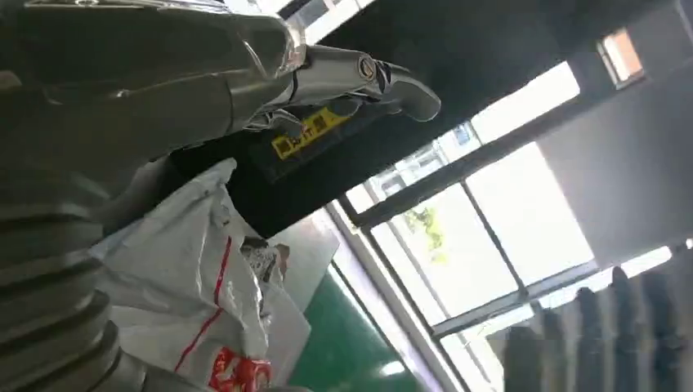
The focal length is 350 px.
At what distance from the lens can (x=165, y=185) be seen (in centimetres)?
40.0

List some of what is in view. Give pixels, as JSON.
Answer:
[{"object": "parcel", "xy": [203, 269]}]
